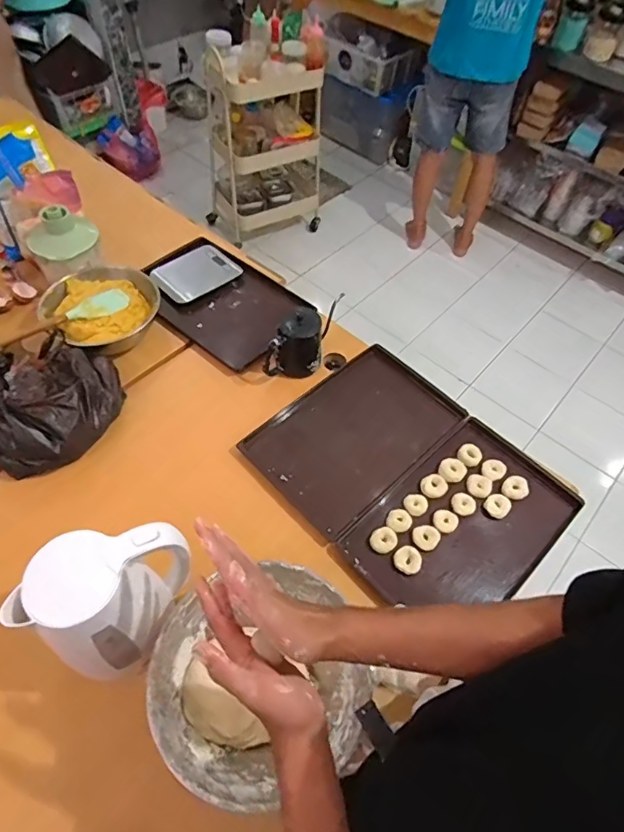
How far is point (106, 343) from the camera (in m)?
0.96
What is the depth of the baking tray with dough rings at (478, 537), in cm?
84.0
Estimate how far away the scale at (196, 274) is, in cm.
112.5
